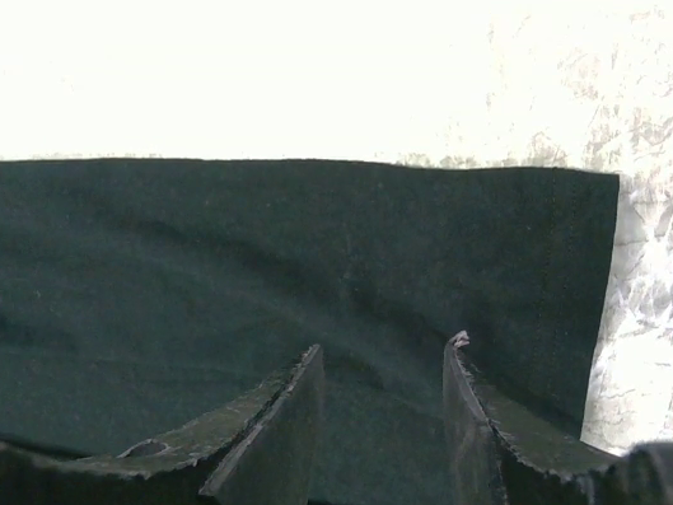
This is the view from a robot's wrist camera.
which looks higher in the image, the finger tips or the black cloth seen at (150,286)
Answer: The black cloth seen at (150,286) is higher in the image.
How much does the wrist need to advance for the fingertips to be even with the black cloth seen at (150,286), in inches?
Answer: 2.9 in.
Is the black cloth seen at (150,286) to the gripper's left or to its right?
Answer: The answer is left.
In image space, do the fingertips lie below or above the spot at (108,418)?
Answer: In the 2D image, the fingertips are above the spot at (108,418).
